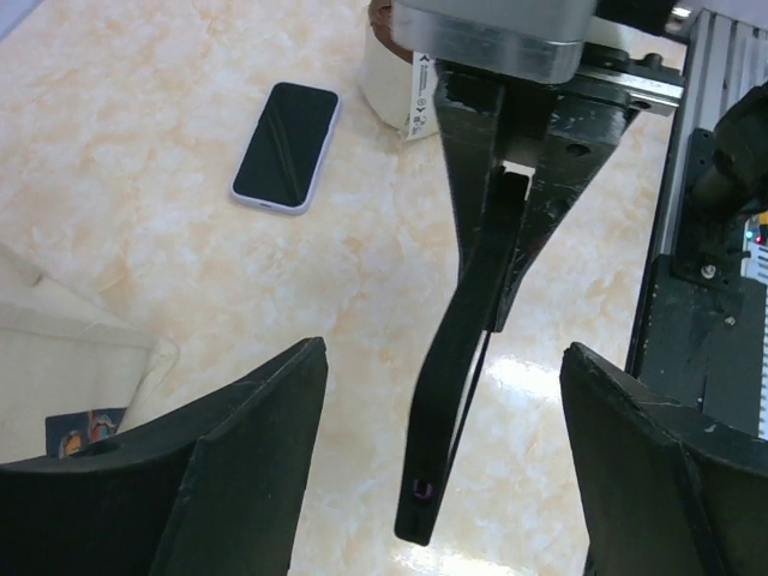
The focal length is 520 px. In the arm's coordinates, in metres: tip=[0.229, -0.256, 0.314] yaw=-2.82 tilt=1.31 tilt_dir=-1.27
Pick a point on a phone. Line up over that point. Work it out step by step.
Phone: pixel (282, 159)
Going straight down, the gripper lands at: (435, 362)
Offset right in the picture ≈ -0.133 m
Offset up in the picture ≈ 0.286 m
Picture right, in the arm's axes = (cos(yaw), sin(yaw)) = (cos(-2.82), sin(-2.82)) = (-0.949, -0.316)
Picture up, in the arm's axes = (-sin(yaw), cos(yaw)) = (0.316, -0.949)
Move = offset right · picture right + offset up · picture up = -0.133 · (-0.949, -0.316) + 0.286 · (0.316, -0.949) = (0.217, -0.229) m
New position = tip + move = (0.229, -0.256) + (0.217, -0.229) = (0.446, -0.485) m
Distance to move = √(0.217² + (-0.229)²) = 0.315 m
Lined up to begin with (within 0.02 m)? 0.315 ≥ 0.02, so no
